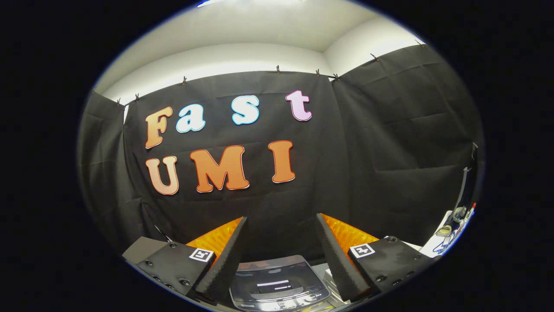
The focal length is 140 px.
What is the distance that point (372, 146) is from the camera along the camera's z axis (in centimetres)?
99.8

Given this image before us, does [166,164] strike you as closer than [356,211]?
Yes

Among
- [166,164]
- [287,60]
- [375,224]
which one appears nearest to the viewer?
[166,164]

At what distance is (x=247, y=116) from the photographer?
3.117ft

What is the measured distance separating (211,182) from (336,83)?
1729mm

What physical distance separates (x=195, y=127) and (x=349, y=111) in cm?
136.3

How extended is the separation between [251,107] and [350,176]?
1076 millimetres

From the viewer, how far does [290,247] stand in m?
0.937

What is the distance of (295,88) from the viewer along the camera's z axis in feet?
3.735

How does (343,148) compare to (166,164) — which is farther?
(343,148)

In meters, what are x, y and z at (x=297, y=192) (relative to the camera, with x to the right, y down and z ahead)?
(0.125, 0.292, 0.992)

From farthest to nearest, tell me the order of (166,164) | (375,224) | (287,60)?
(287,60)
(375,224)
(166,164)

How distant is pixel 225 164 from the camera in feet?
2.827

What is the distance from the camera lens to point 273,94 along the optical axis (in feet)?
3.437

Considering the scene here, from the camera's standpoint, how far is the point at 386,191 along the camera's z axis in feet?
2.780

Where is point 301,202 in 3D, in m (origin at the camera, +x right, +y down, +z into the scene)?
(0.150, 0.379, 0.988)

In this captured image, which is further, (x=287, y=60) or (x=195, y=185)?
(x=287, y=60)

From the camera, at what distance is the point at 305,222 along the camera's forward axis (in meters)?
0.977

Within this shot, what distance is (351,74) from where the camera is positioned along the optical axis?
1.165 m

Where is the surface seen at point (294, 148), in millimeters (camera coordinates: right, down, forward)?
(105, -81, 1035)

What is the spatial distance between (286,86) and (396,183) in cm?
134.1

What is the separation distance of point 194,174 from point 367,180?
133.2 centimetres

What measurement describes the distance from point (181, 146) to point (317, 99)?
1.247 meters
